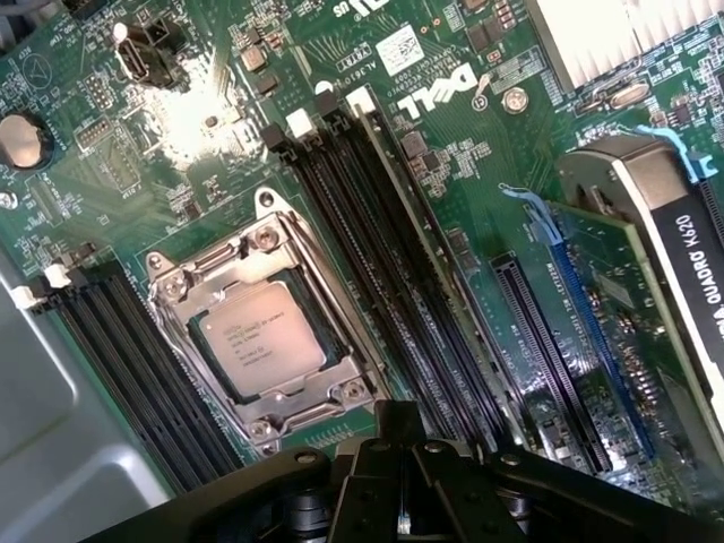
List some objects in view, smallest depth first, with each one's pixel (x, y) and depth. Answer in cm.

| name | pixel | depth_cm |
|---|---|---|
| silver heatsink | [584, 41] | 13.0 |
| green motherboard | [156, 113] | 16.8 |
| silver CPU processor | [264, 325] | 17.4 |

